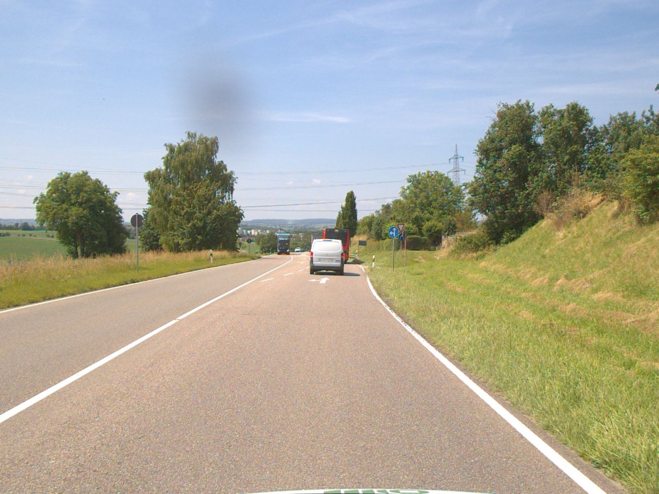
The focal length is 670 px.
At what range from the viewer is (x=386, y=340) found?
11.0 meters

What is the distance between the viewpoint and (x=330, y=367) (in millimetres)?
8440

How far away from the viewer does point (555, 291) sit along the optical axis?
57.2 feet

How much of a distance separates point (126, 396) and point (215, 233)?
66.6 m

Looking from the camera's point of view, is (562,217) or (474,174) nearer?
(562,217)

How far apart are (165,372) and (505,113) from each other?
48315mm

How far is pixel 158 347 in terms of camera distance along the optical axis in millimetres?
9895

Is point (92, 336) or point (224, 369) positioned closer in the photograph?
point (224, 369)

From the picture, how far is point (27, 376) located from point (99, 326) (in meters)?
4.73

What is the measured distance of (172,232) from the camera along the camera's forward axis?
260 feet

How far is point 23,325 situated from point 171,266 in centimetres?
2522

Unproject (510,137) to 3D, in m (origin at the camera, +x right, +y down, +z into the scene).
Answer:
(13.89, -7.99, 50.68)

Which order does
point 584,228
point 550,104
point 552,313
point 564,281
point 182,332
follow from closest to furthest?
point 182,332 < point 552,313 < point 564,281 < point 584,228 < point 550,104

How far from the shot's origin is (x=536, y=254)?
23.7m

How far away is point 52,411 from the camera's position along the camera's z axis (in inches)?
243

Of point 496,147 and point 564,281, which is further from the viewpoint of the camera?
point 496,147

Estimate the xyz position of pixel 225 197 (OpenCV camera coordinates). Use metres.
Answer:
(-11.70, -5.25, 74.62)

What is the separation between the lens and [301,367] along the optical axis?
330 inches

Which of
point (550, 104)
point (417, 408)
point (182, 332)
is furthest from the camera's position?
point (550, 104)

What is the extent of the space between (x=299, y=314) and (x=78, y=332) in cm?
498

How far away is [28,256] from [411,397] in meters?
19.9

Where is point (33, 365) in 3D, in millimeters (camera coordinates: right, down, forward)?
(-3671, 1399, 8329)

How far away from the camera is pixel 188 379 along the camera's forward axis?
7.59 meters
